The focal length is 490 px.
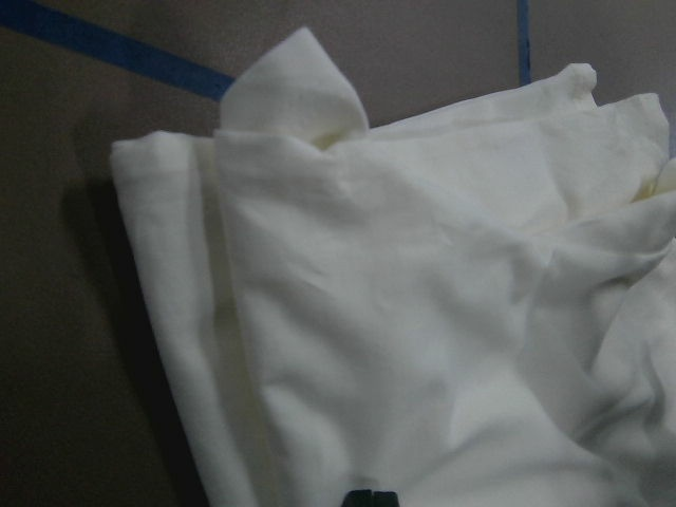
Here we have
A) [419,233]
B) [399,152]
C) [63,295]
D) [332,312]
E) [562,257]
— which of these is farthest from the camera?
[562,257]

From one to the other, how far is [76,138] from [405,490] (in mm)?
146

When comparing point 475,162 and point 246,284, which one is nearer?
point 246,284

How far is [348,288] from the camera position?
151 millimetres

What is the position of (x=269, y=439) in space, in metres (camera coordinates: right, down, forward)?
(-0.020, 0.053, 0.143)

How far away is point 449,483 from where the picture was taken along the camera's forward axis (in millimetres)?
176

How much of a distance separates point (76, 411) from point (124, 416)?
0.039 ft

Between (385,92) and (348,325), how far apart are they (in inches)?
4.10

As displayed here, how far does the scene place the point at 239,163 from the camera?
0.141 m

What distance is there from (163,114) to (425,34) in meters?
0.131

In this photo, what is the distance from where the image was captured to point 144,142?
135mm

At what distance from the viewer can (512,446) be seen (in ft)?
0.651

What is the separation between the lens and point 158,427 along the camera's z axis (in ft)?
0.446

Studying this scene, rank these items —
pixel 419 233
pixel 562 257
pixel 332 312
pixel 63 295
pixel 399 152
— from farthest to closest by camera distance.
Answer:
pixel 562 257 > pixel 399 152 > pixel 419 233 > pixel 332 312 > pixel 63 295

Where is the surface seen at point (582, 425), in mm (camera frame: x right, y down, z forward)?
(116, 80, 233)

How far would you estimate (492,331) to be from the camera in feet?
0.649

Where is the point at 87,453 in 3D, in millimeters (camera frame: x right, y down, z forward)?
(-64, 50, 125)

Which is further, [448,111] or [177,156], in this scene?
[448,111]

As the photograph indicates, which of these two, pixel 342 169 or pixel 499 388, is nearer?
pixel 342 169

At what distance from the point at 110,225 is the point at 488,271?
0.134 meters

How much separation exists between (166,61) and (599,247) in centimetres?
20.5

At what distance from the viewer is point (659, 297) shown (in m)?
0.303

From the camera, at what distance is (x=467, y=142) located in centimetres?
22.2
